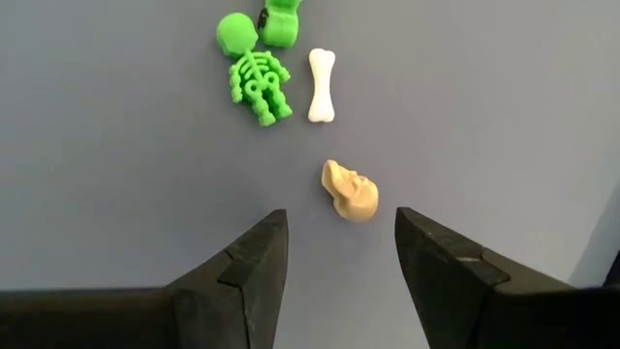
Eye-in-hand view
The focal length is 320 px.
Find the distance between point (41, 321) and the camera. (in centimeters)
3.6cm

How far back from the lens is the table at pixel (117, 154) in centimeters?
9.6cm

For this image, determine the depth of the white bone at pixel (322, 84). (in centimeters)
10.9cm

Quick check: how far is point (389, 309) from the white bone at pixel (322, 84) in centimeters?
9.5cm

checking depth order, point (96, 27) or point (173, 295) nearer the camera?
point (173, 295)

